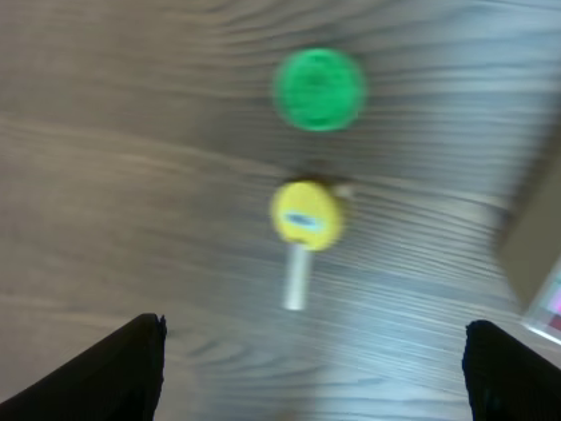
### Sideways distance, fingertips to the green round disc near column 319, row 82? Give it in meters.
right: 0.002

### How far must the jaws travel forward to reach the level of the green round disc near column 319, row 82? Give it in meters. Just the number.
0.202

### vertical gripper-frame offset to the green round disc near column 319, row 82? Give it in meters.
up: 0.008

